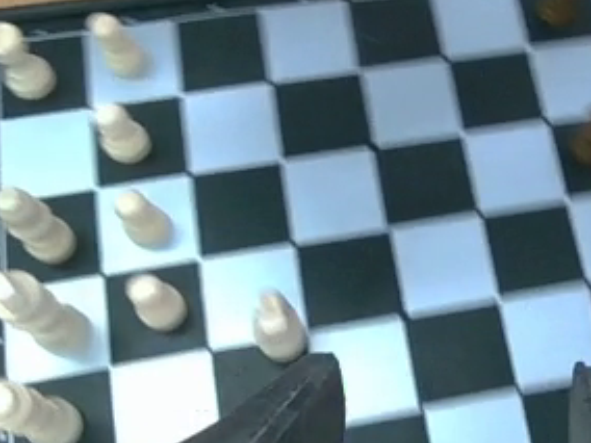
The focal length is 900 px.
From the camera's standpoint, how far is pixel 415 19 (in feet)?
1.25

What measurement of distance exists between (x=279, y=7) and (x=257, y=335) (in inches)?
5.66

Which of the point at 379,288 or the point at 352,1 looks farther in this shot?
the point at 352,1

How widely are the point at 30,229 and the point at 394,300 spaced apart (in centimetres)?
12.9

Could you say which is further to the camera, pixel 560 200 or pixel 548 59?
pixel 548 59

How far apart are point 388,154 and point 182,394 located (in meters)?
0.12

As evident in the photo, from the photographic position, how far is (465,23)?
379 mm

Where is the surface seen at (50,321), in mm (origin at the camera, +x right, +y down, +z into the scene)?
(-79, 34, 320)

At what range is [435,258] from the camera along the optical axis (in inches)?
13.38

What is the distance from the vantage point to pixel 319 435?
0.13 metres

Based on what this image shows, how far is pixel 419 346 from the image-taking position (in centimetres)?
32.8

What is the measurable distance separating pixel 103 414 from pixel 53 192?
0.09 m

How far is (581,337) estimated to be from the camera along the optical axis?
32.2 centimetres

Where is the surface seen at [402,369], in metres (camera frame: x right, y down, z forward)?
(0.040, 0.054, 0.326)

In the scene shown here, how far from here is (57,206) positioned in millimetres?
366

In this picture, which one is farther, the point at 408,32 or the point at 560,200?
the point at 408,32

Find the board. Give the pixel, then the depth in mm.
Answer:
(448,256), 340 mm

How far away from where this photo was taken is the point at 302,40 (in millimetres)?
383
